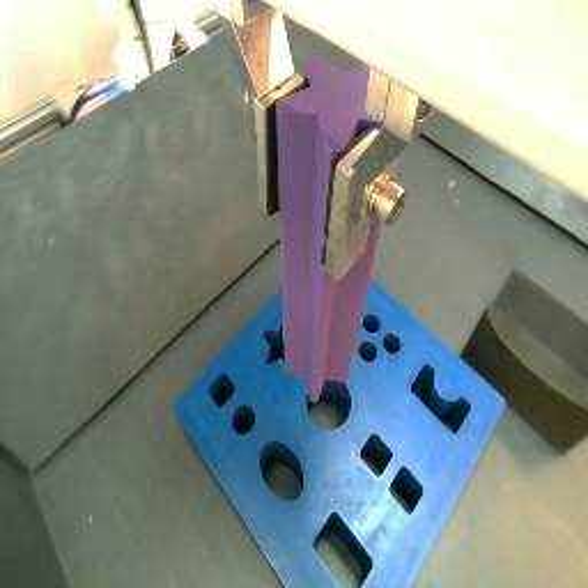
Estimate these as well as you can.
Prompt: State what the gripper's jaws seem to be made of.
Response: Metal

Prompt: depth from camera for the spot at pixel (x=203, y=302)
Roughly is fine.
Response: ~458 millimeters

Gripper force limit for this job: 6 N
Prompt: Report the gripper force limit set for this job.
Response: 6 N

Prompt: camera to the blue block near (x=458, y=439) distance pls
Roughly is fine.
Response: ~328 millimeters

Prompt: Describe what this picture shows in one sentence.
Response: A gripper holds a long purple star-shaped piece above a blue board with variously shaped holes, with a dark curved block lying on the grey surface to the right.

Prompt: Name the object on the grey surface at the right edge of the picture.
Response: A dark block with a curved side

